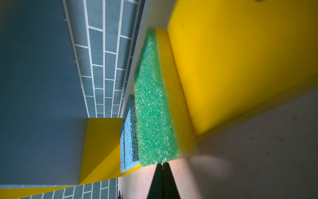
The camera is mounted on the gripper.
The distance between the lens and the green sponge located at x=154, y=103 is 0.090 m.
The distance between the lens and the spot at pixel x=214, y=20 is 0.064 m.
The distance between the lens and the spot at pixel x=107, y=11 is 0.294 m.
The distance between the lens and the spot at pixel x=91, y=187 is 0.612 m.
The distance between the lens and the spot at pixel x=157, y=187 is 0.065 m.
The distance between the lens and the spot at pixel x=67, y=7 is 0.273 m.
